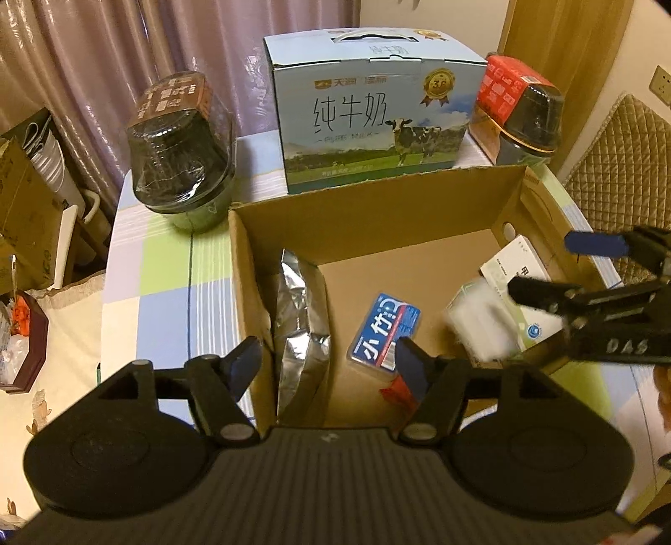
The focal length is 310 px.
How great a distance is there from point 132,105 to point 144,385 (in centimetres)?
139.9

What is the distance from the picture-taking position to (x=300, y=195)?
0.266 meters

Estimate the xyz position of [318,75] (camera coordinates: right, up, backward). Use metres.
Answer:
(-0.012, 0.202, -0.287)

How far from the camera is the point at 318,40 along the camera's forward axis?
12.02 inches

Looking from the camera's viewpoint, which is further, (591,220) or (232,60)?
(232,60)

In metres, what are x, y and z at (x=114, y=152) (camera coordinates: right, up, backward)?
(-0.991, 0.526, -1.124)

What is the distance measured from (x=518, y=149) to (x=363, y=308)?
1.146ft

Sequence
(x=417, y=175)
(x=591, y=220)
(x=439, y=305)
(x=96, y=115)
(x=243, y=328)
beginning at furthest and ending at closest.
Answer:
1. (x=96, y=115)
2. (x=591, y=220)
3. (x=439, y=305)
4. (x=417, y=175)
5. (x=243, y=328)

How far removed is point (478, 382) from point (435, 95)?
36.9 centimetres

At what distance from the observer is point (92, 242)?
3.459 feet

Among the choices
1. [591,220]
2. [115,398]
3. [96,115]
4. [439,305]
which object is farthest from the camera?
[96,115]

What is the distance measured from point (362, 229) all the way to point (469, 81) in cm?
24.8

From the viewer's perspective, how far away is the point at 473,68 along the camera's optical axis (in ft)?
1.006

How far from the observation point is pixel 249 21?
89.9 cm

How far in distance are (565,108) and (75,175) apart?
1.899 m

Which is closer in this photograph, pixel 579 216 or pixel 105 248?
pixel 579 216

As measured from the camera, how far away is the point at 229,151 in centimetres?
35.2

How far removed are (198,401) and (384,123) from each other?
38.0 centimetres

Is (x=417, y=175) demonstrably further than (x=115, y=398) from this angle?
Yes

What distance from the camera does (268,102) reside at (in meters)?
1.246

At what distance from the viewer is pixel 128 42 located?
0.746 metres

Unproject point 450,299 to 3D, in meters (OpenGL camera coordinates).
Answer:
(0.146, -0.039, -0.357)

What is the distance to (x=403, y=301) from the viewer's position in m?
0.356
